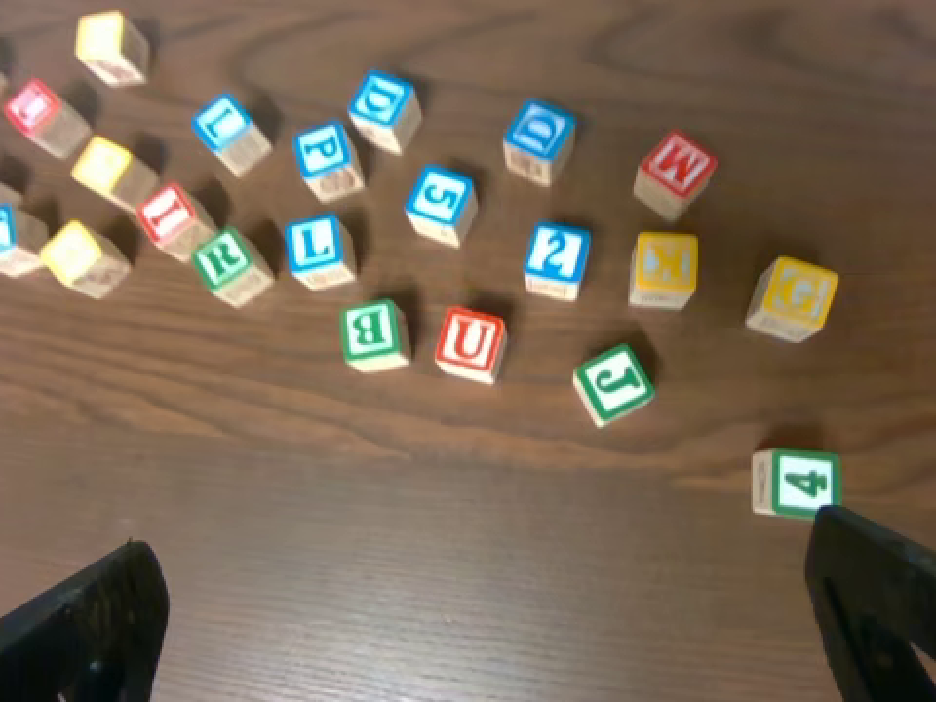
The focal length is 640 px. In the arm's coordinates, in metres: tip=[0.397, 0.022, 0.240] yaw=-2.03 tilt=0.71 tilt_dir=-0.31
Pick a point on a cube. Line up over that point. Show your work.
Cube: at (794, 293)
Spot straight below the gripper: (525, 541)
Gap right in the image: about 0.136 m
Gap up in the image: about 0.120 m
Image right, in the arm's axes = (cos(yaw), sin(yaw)) = (cos(-2.03), sin(-2.03)) = (-0.443, -0.896)
Image up, in the arm's axes = (-sin(yaw), cos(yaw)) = (0.896, -0.443)
Move = gap right * image right + gap up * image up = 0.136 * (-0.443, -0.896) + 0.120 * (0.896, -0.443) = (0.047, -0.175) m
Goal = tip + move = (0.397, 0.022) + (0.047, -0.175) = (0.444, -0.153) m
Length of the move = sqrt(0.047^2 + (-0.175)^2) = 0.181 m
Lined up already (within 0.02 m)? 0.181 >= 0.02, so no
